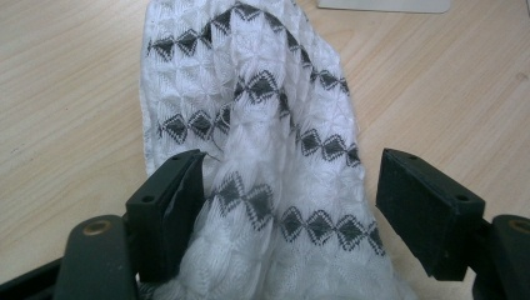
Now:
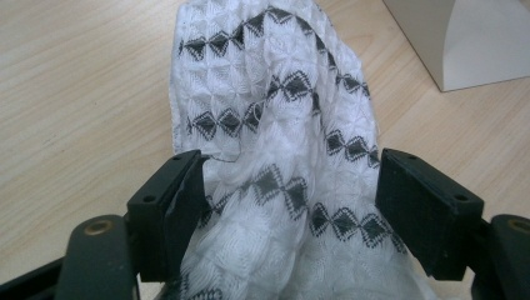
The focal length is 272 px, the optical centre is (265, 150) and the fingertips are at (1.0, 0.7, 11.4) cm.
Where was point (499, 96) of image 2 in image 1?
[482, 88]
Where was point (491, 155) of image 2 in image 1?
[475, 149]
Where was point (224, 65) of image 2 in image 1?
[193, 65]
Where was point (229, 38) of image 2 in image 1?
[198, 36]
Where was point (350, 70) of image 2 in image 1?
[328, 66]
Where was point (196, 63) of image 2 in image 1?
[165, 63]
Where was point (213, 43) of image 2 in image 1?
[181, 42]
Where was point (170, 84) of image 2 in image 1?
[140, 86]
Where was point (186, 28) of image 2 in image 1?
[155, 26]
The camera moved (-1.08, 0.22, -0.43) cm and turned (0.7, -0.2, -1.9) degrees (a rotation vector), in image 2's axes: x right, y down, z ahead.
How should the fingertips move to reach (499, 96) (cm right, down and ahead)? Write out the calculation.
Same point in image 1: (482, 88)
Lens distortion: small
Corrected for the turn = (482, 88) rotated by (-0.7, 0.2, 1.9) degrees = (485, 99)
Parallax in x = 485 - 499 = -14 px
Pixels from centre = 485 - 265 = 220 px
Depth = (focal length * move right - pixels from centre * move ahead) / parallax = (272 * (-1.08) - 220 * (-0.43)) / (-14) = (-293.76 - (-94.6)) / (-14) = -199.16 / (-14) = 14.2 cm
Right of the camera ~ 12.4 cm
Down from the camera ~ -2.8 cm
From the fingertips = (right, down, depth) - fingertips = (12.4, -2.8, 14.2) - (1.0, 0.7, 11.4) = (11.4, -3.5, 2.8) cm
Between the fingers? no
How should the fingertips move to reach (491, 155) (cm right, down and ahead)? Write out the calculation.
Same point in image 1: (475, 149)
Lens distortion: small
Corrected for the turn = (475, 149) rotated by (-0.7, 0.2, 1.9) degrees = (476, 159)
Parallax in x = 476 - 491 = -15 px
Pixels from centre = 476 - 265 = 211 px
Depth = (focal length * move right - pixels from centre * move ahead) / parallax = (272 * (-1.08) - 211 * (-0.43)) / (-15) = (-293.76 - (-90.73)) / (-15) = -203.03 / (-15) = 13.5 cm
Right of the camera ~ 11.4 cm
Down from the camera ~ 0.3 cm
From the fingertips = (right, down, depth) - fingertips = (11.4, 0.3, 13.5) - (1.0, 0.7, 11.4) = (10.4, -0.4, 2.1) cm
Between the fingers? no
